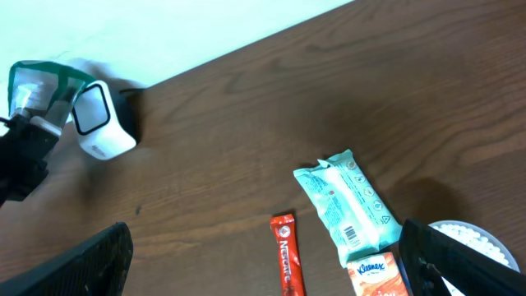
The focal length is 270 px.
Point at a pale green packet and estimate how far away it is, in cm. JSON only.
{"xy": [360, 223], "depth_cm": 32.1}
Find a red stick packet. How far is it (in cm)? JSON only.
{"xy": [282, 223], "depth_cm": 36.5}
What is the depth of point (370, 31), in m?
0.46
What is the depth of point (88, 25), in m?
0.44
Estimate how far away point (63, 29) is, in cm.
43.6
